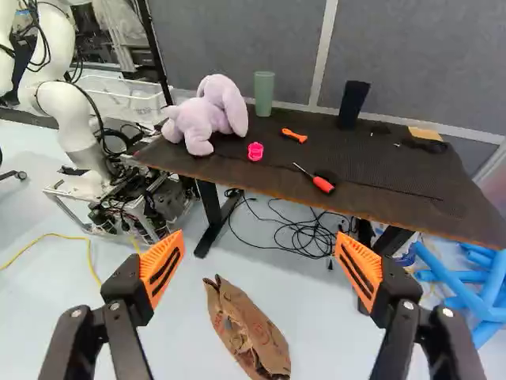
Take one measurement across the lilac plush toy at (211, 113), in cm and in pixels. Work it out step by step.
Real size: about 29.2 cm
Opposite edges: (165, 137), (242, 97)
Apparent size = sqrt((242 - 165)^2 + (137 - 97)^2) = 87 px
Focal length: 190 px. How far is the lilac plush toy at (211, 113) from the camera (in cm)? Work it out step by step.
Depth = focal length * real size / apparent size = 190 * 29.2 / 87 = 63.8 cm
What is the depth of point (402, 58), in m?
0.71
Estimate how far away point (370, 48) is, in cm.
72.6
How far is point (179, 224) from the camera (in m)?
1.21
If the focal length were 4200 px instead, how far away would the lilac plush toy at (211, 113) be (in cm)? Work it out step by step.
Depth = focal length * real size / apparent size = 4200 * 29.2 / 87 = 1409.7 cm
